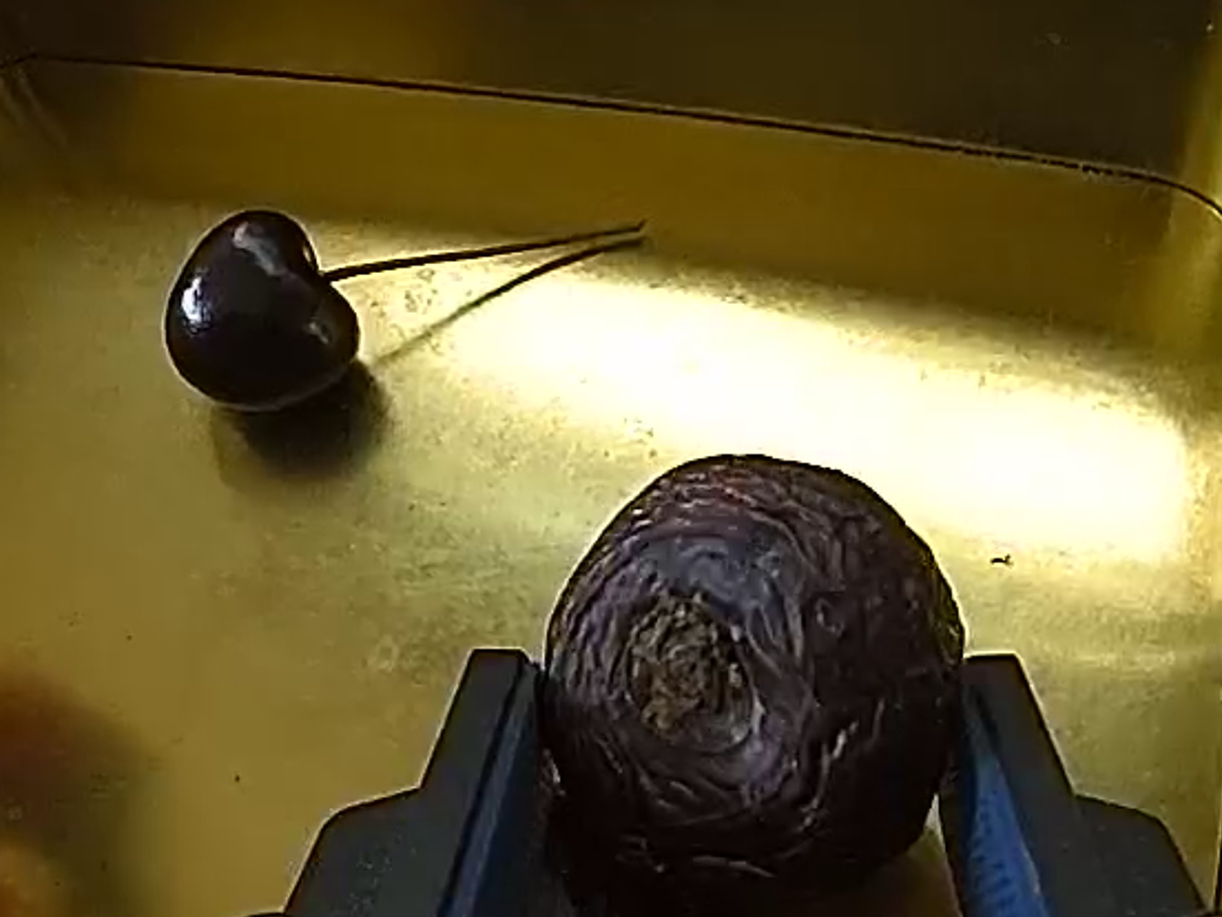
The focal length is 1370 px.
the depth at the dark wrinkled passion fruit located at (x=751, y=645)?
Maybe 4.2 inches.
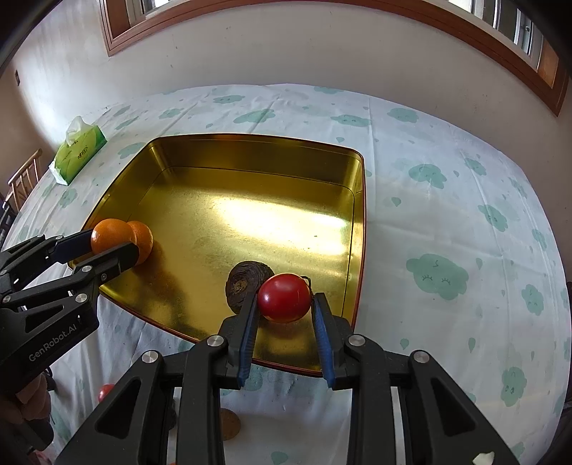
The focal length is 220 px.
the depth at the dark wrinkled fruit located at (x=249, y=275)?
Maybe 5.5 inches.
